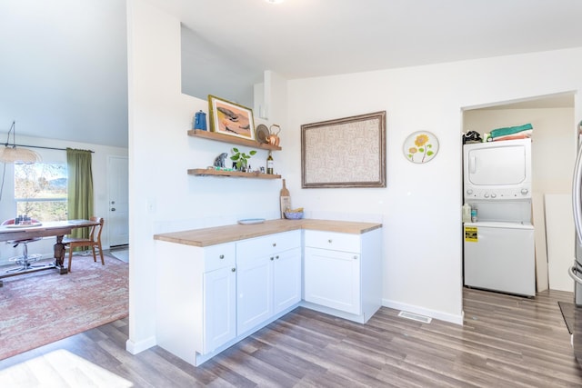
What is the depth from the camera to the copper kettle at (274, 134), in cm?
326.6
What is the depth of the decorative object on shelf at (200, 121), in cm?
247.1
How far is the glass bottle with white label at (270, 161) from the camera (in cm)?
335.1
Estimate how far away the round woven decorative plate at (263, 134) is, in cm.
321.1
